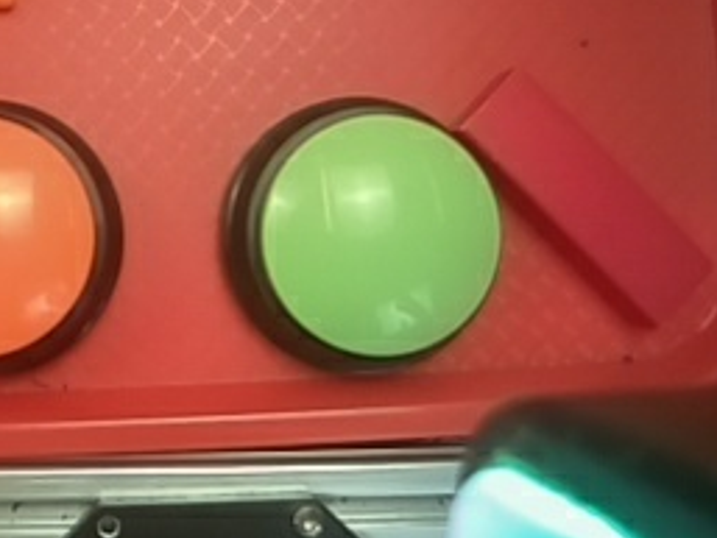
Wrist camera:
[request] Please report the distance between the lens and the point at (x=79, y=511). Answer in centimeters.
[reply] Roughly 29 cm from the viewpoint.
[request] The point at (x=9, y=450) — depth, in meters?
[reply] Maybe 0.28 m.
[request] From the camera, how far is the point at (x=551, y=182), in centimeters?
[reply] Estimated at 32 cm.
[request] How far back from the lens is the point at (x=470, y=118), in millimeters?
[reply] Approximately 314 mm.
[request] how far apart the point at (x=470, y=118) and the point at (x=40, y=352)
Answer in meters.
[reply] Just about 0.16 m.
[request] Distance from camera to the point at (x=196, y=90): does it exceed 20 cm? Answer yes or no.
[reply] yes
